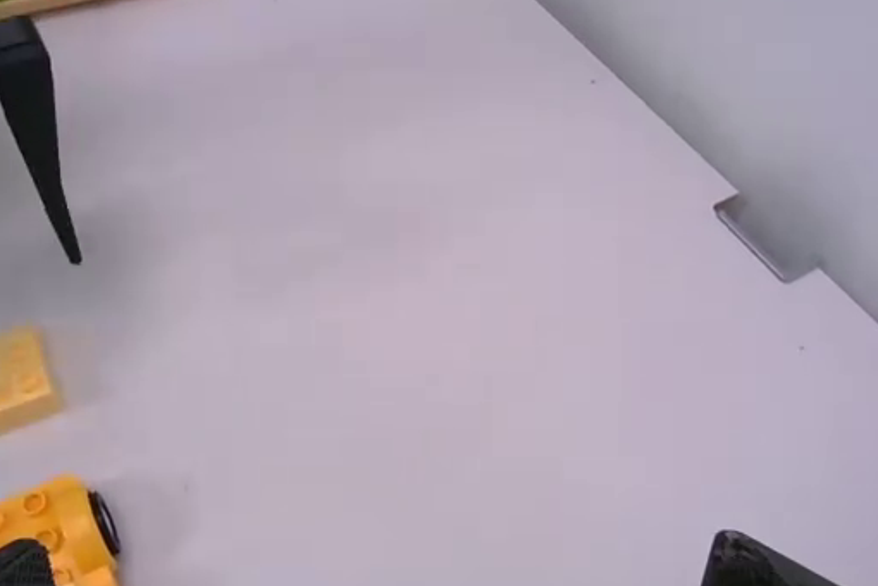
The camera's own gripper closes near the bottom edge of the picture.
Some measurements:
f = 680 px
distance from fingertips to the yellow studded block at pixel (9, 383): 25cm
